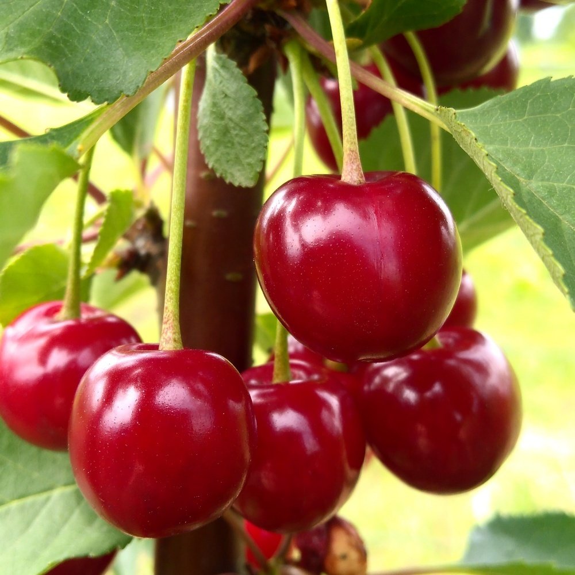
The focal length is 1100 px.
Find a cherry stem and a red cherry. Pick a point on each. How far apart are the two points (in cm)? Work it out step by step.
Cherry stem: pixel (177, 216), depth ≈ 13.5 cm
Red cherry: pixel (357, 263), depth ≈ 11.9 cm
Gap across the image ≈ 2.2 cm
Depth gap = 13.5 - 11.9 = 1.6 cm
Total distance = sqrt(gap across the image^2 + depth gap^2) = sqrt(2.2^2 + 1.6^2) = 2.7 cm
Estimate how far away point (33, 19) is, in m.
0.13
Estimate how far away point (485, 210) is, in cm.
19.9
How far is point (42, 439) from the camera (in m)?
0.15
